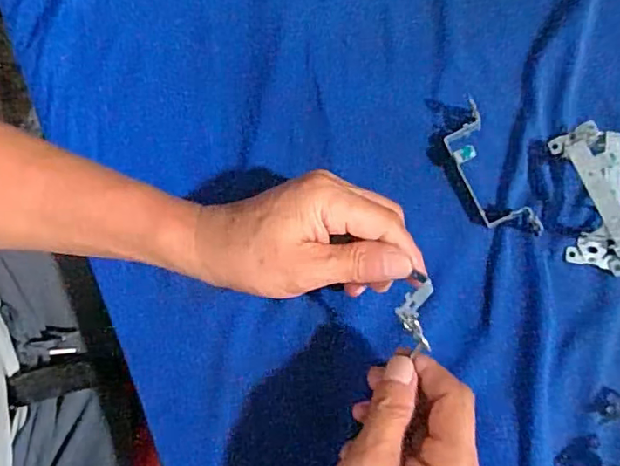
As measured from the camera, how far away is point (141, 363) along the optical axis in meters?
0.355

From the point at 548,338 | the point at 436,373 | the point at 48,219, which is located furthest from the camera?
the point at 548,338

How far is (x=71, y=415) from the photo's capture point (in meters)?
0.413

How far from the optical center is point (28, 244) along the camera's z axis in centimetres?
32.4

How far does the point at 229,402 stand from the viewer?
350 mm

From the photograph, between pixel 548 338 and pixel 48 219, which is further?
pixel 548 338

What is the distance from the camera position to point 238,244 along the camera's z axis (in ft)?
0.971

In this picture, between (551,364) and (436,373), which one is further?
(551,364)

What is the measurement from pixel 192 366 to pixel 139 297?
59 millimetres

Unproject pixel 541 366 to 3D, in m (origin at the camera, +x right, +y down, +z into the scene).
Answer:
(0.151, 0.087, 0.343)

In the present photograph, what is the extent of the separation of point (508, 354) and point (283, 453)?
0.532ft

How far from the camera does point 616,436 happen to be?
320 millimetres

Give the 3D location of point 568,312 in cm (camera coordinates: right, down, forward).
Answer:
(17.1, 5.3, 34.9)

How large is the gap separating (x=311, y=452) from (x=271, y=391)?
0.046 meters

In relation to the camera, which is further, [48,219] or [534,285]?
[534,285]

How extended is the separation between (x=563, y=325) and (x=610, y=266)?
5.1 centimetres

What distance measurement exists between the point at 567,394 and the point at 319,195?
0.204 metres

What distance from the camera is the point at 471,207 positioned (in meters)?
0.373

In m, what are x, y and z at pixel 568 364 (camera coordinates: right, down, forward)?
(0.166, 0.084, 0.339)

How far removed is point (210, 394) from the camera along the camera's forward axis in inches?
13.86

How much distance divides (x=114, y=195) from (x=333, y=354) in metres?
0.170

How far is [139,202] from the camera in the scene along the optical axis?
310mm

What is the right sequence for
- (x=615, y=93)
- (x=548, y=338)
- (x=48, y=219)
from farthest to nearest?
(x=615, y=93) > (x=548, y=338) > (x=48, y=219)
